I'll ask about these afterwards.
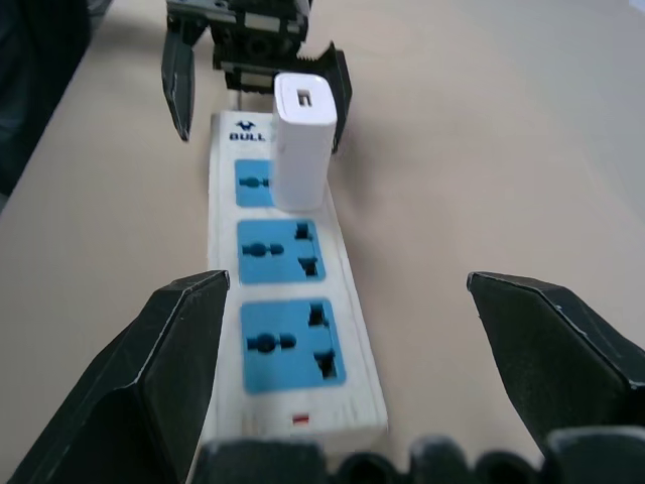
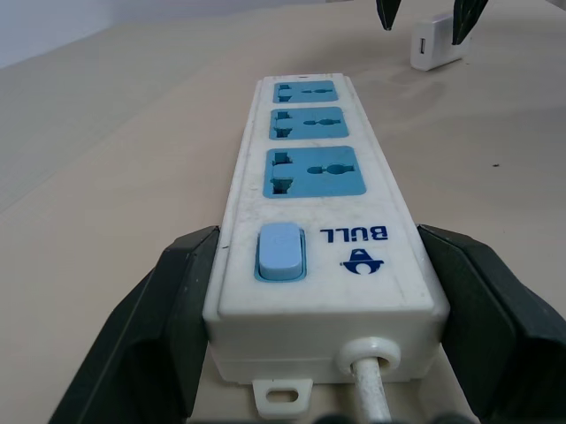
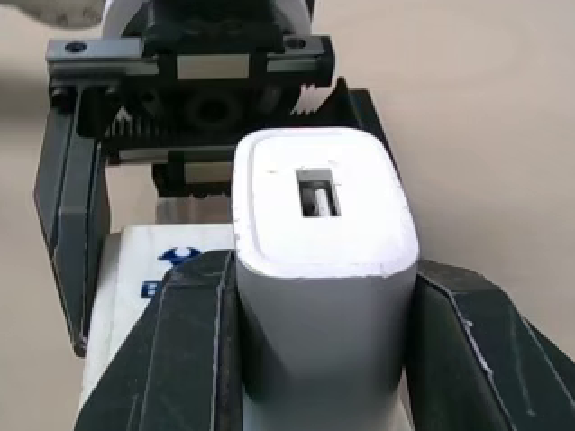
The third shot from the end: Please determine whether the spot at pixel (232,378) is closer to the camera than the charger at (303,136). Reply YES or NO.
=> YES
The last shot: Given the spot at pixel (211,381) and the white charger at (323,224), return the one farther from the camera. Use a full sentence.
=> Given the spot at pixel (211,381) and the white charger at (323,224), the farther one from the lens is the white charger at (323,224).
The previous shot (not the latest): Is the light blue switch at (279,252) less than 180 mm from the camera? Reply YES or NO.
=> YES
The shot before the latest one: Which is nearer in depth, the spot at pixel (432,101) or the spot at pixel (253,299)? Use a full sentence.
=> When the spot at pixel (432,101) and the spot at pixel (253,299) are compared by distance to the camera, the closer is the spot at pixel (253,299).
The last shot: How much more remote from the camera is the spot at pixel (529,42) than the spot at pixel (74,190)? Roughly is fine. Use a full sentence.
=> Seen from the camera, the spot at pixel (529,42) lies further off than the spot at pixel (74,190) by about 268 mm.
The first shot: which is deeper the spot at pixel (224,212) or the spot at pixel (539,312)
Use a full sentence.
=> Of the spot at pixel (224,212) and the spot at pixel (539,312), the one sitting further away is the spot at pixel (224,212).
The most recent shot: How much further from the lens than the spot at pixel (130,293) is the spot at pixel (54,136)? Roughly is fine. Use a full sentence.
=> Seen from the camera, the spot at pixel (54,136) lies further off than the spot at pixel (130,293) by about 30 mm.
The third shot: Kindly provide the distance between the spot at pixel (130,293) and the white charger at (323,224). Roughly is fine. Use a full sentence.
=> The segment joining the spot at pixel (130,293) and the white charger at (323,224) has a length of 61 mm.
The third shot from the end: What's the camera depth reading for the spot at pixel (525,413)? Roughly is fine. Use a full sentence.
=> The photo places the spot at pixel (525,413) at a depth of 81 mm.
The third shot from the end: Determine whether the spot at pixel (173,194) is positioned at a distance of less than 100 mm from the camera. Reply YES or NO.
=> NO
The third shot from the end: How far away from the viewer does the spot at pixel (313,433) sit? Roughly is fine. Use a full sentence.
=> Along the camera's viewing axis, the spot at pixel (313,433) is 131 mm out.
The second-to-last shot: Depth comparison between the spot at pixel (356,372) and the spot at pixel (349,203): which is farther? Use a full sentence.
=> Of the pair the spot at pixel (356,372) and the spot at pixel (349,203), the one farther out is the spot at pixel (349,203).
